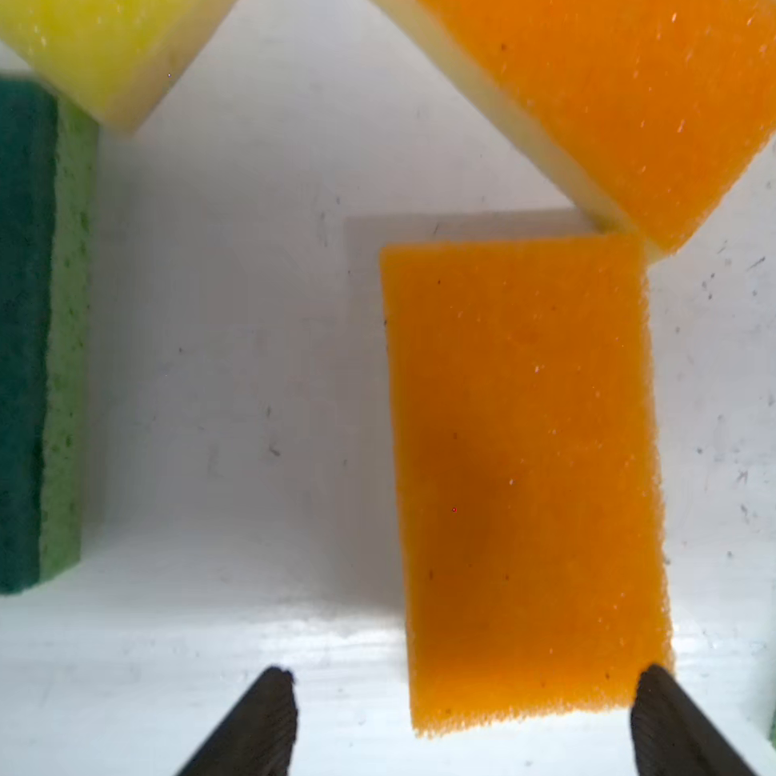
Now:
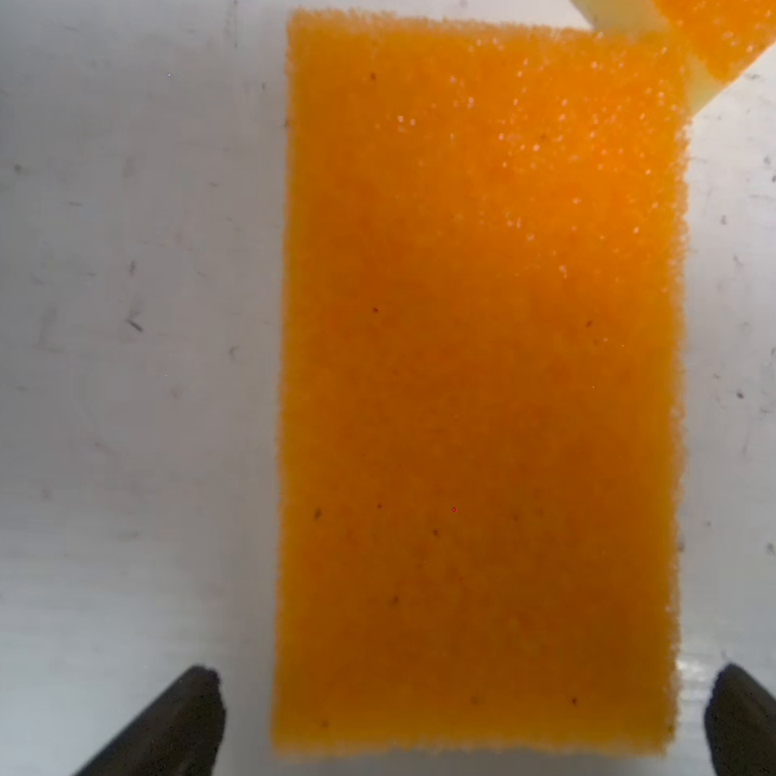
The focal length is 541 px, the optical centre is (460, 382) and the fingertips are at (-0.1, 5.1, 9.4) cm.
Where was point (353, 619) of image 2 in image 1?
[459, 640]
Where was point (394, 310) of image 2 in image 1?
[467, 435]
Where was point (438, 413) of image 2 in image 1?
[501, 499]
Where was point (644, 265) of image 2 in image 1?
[627, 387]
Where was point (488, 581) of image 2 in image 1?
[543, 606]
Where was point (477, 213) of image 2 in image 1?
[515, 365]
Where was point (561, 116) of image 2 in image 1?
[564, 294]
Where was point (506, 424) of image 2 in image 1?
[546, 502]
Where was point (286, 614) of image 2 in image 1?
[414, 642]
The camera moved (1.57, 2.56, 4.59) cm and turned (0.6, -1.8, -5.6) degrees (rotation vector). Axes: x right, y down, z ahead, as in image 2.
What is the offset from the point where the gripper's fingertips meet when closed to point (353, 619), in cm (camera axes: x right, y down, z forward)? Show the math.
In image 1: (459, 640)
Lens distortion: small
With the camera's turn undone = (459, 640) rotated by (-0.6, 1.8, 5.6) degrees = (450, 646)
Shift in x = 450 - 353 = 97 px
Pixels from centre = 450 - 460 = -10 px
Depth = (focal length × move right - pixels from centre × move ahead) / shift = (541 × 1.57 - (-10) × 4.59) / 97 = (849.37 - (-45.9)) / 97 = 895.27 / 97 = 9.2 cm
Right of the camera ≈ -1.8 cm
Down from the camera ≈ 3.8 cm
Offset = (right, down, depth) - fingertips = (-1.8, 3.8, 9.2) - (-0.1, 5.1, 9.4) = (-1.7, -1.3, -0.2) cm
Between the fingers? maybe
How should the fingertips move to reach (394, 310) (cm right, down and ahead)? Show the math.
In image 1: (467, 435)
Lens distortion: small, but non-square pixels can throw off triangulation
Estimated depth ≈ 9.2 cm
Right of the camera = (x - centre x) × depth / focal length = (394 - 460) × 9.2 / 541 = -1.1 cm
Down from the camera = (y - centre y) × depth / focal length = (310 - 382) × 9.2 / 541 = -1.2 cm
Offset = (right, down, depth) - fingertips = (-1.1, -1.2, 9.2) - (-0.1, 5.1, 9.4) = (-1.0, -6.3, -0.2) cm
Between the fingers? no
